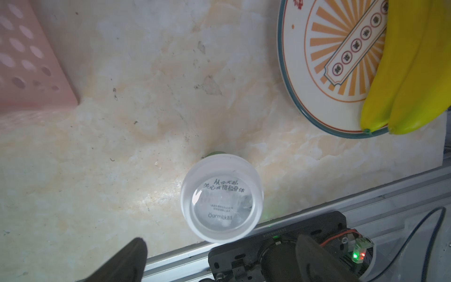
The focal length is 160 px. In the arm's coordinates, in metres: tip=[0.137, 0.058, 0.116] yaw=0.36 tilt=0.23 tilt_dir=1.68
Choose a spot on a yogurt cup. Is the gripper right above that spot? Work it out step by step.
Yogurt cup: pixel (220, 202)
Spot straight below the gripper: (221, 207)
Error right in the image ≈ -0.002 m
Error up in the image ≈ 0.004 m
Image right, in the arm's axes = (cos(yaw), sin(yaw)) = (cos(0.36), sin(0.36)) = (0.936, 0.352)
Image up, in the arm's axes = (-sin(yaw), cos(yaw)) = (-0.352, 0.936)
Move = error right × image right + error up × image up = -0.002 × (0.936, 0.352) + 0.004 × (-0.352, 0.936) = (-0.003, 0.003) m
Goal = tip + move = (0.137, 0.058) + (-0.003, 0.003) = (0.134, 0.061) m
Length of the move = √((-0.003)² + 0.003²) = 0.004 m
Lined up (within 0.02 m)? 0.004 < 0.02, so yes
